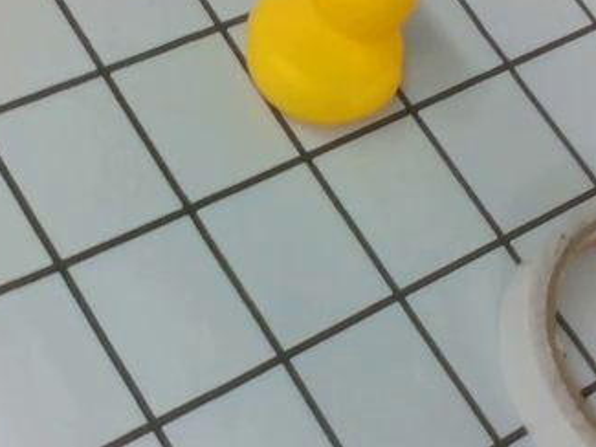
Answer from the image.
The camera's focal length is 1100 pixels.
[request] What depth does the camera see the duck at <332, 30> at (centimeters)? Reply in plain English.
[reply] Maybe 31.2cm.
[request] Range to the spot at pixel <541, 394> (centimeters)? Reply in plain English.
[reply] 29.9cm or so.
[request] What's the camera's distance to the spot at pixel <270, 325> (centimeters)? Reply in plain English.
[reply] 29.8cm from the camera.
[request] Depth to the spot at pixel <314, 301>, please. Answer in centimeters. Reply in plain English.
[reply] Around 30.5cm.
